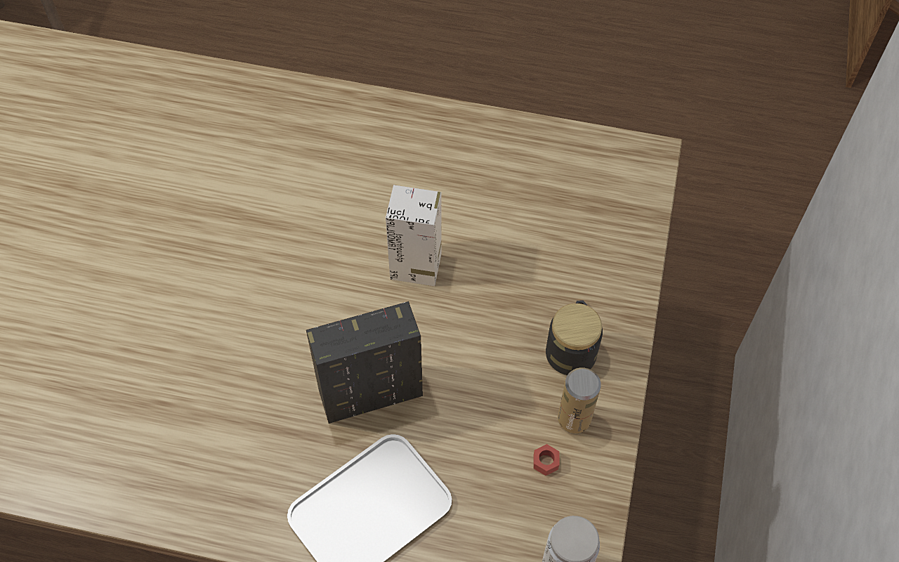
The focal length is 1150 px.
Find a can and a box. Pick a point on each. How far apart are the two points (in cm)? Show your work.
Can: at (579, 400), depth ≈ 169.7 cm
Box: at (367, 361), depth ≈ 167.4 cm
Offset across the image ≈ 31.6 cm
Depth offset = 169.7 − 167.4 = 2.3 cm
Straight-line distance = √(offset across the image² + depth offset²) = √(31.6² + 2.3²) = 31.7 cm
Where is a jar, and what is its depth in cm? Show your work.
Location: (574, 338)
Edges: (565, 373), (582, 304)
Size in the image = √((582 − 565)² + (373 − 304)²) = 71 px
Real size ≈ 11.8 cm
Depth = focal length × real size ÷ size in the image = 1150 × 11.8 ÷ 71 = 191.1 cm
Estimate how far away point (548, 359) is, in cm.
185.6
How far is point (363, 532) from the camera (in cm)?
172.0
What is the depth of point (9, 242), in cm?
198.0
